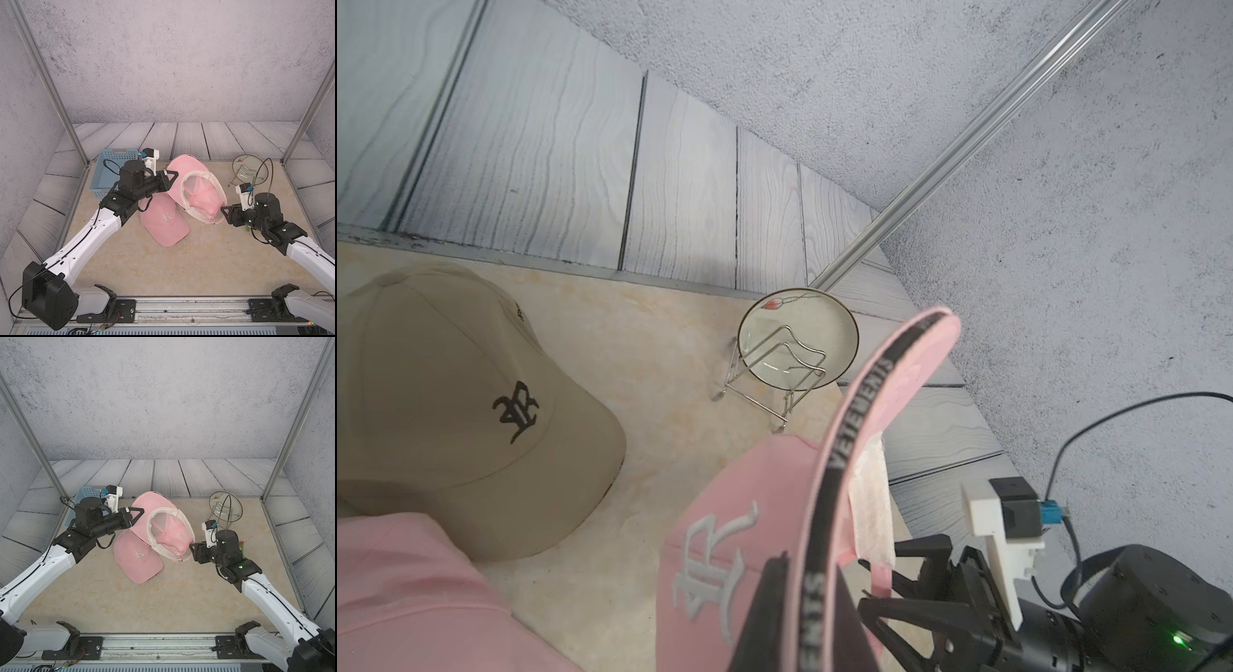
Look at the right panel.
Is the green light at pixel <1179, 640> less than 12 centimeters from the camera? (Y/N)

N

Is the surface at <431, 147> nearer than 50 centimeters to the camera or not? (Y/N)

Y

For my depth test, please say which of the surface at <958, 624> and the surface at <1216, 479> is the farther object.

surface at <1216, 479>

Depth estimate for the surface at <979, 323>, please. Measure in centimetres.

67

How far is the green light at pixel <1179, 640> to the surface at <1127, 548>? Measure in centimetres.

5

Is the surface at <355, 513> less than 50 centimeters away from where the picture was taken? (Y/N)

Y

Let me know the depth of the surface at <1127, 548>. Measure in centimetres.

24

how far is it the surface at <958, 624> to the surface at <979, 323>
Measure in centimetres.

54

